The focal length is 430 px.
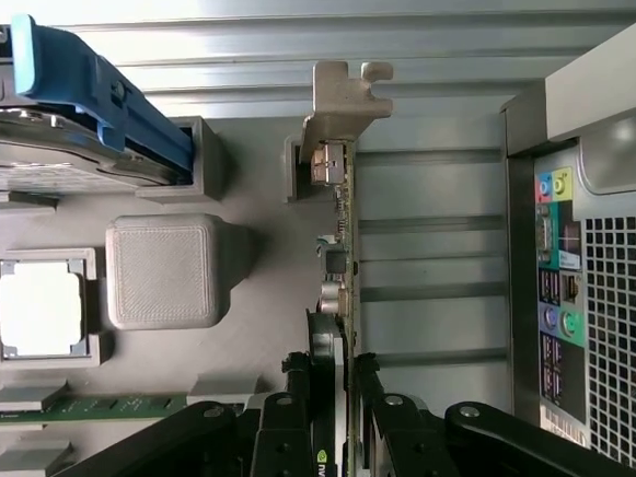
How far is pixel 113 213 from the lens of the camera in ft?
0.788

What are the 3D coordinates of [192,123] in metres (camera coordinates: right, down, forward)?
(-0.061, -0.056, 0.206)

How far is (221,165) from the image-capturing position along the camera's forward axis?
0.783 ft

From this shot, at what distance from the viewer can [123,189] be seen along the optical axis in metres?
0.223

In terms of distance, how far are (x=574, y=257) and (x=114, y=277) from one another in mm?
201

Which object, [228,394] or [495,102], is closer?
[228,394]

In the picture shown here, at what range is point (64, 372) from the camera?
9.44 inches

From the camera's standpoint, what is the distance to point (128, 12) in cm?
24.8

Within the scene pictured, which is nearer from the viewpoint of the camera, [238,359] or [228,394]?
[228,394]

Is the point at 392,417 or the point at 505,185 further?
the point at 505,185

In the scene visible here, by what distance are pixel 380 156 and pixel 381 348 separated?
0.113m

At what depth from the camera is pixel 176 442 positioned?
0.088m

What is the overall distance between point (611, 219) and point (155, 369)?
24.0 centimetres

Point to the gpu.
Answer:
(344, 223)

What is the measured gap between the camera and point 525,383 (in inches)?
9.49

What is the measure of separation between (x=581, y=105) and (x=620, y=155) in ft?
0.087

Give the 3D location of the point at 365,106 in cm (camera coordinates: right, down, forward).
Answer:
(1.3, -3.7, 12.1)

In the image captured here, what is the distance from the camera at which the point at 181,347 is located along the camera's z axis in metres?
0.244
